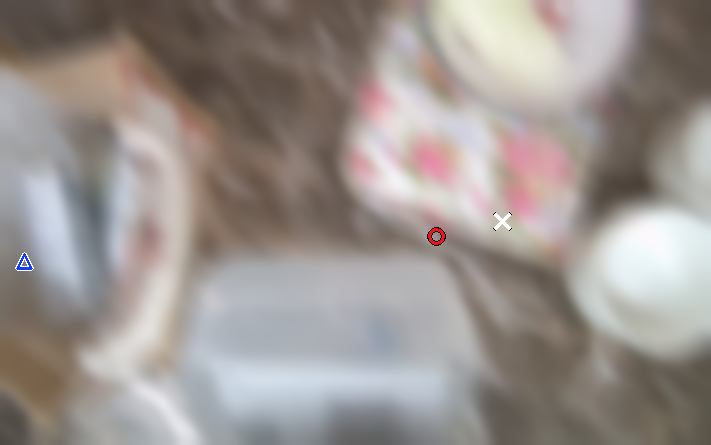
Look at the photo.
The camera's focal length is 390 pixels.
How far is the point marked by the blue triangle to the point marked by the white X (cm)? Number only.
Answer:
40.2
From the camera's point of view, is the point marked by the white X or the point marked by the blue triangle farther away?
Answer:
point marked by the white X
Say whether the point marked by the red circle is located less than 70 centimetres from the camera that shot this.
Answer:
yes
